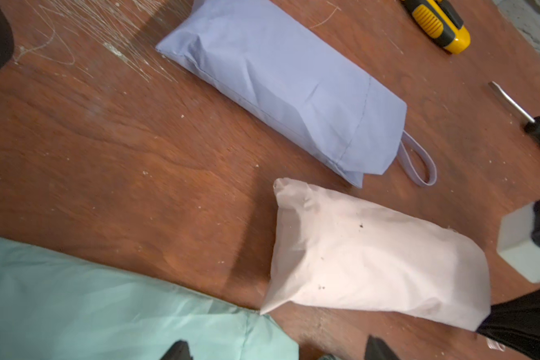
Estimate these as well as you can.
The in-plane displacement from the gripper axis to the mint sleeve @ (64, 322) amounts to 10 cm left and 2 cm down.
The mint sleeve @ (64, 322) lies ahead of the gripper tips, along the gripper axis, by 3 cm.
